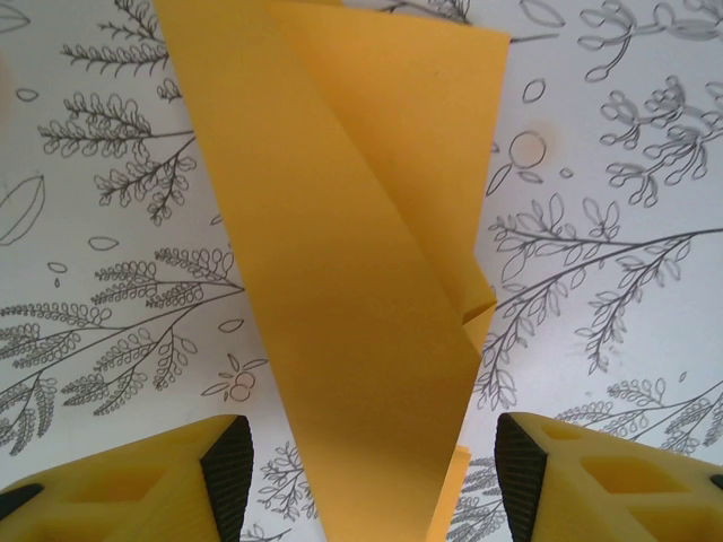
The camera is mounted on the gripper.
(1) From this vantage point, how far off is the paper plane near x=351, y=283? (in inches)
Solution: 3.8
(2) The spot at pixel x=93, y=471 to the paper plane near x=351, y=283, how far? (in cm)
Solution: 5.6
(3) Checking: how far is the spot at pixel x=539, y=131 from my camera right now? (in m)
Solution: 0.107
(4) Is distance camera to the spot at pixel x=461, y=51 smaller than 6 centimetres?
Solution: No.
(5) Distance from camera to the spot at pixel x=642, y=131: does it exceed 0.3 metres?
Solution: No.
